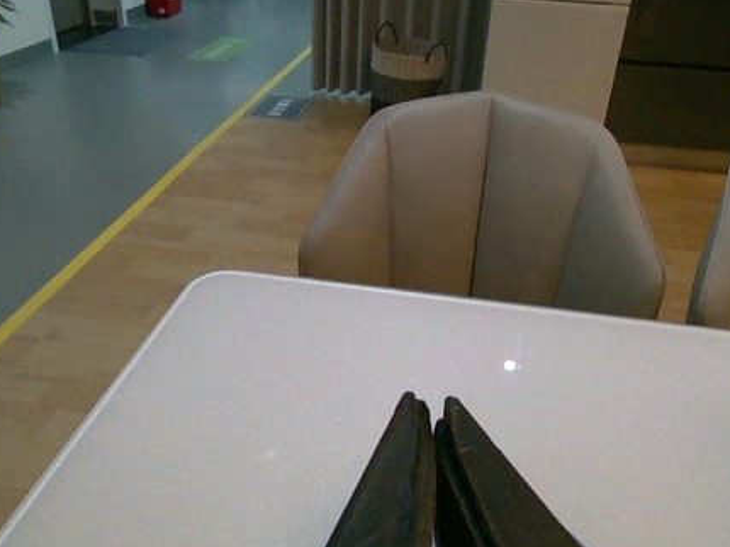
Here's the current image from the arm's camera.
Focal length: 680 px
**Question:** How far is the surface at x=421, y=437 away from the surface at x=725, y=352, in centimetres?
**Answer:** About 75.1 centimetres apart.

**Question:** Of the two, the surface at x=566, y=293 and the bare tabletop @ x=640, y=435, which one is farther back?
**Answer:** I'd go with the surface at x=566, y=293.

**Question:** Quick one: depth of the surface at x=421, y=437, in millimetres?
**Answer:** It's roughly 87 millimetres from the lens.

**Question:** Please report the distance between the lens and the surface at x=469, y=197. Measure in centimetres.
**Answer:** 90.7 centimetres from the camera.

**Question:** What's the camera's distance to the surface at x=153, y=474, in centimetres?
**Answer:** I'd estimate 56.2 centimetres.

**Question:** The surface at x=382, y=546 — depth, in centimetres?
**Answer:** It's roughly 6.9 centimetres from the lens.

